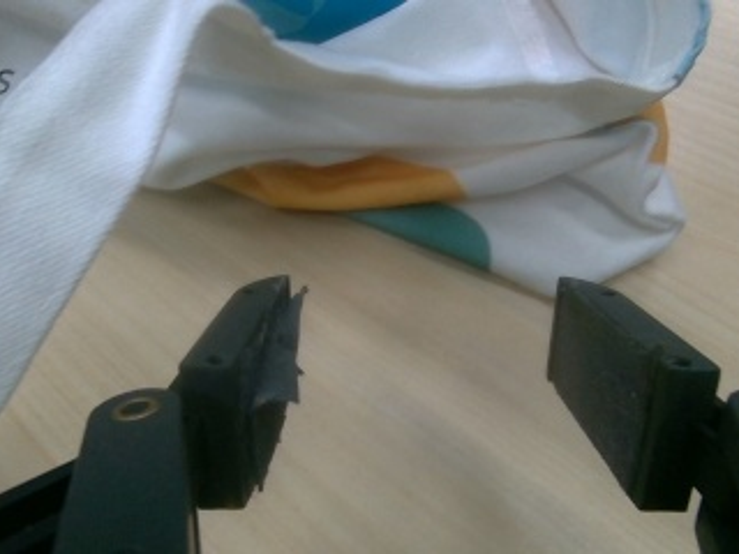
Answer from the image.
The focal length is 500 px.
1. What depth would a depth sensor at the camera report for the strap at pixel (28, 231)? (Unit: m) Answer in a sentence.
The estimated depth of the strap at pixel (28, 231) from the camera is 0.090 m.
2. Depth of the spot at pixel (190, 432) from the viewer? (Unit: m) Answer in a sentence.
In this image, the depth of the spot at pixel (190, 432) is roughly 0.069 m.
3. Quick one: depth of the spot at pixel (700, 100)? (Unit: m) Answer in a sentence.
The spot at pixel (700, 100) sits 0.217 m from the camera.
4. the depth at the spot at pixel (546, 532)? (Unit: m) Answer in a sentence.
From the lens, the spot at pixel (546, 532) is about 0.131 m away.
